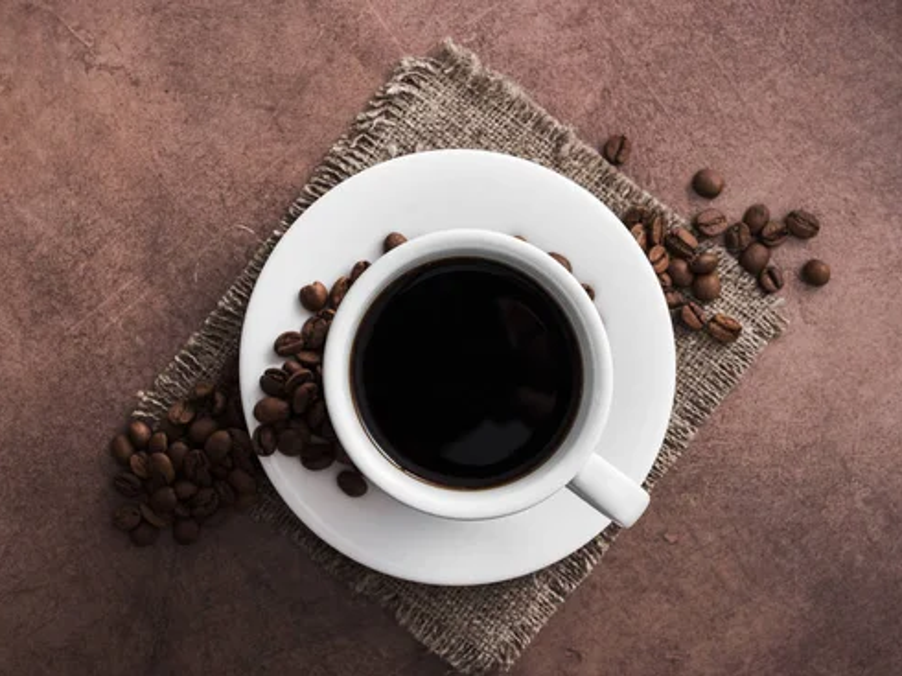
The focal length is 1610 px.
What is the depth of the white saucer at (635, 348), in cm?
53.0
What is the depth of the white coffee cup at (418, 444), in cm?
49.5
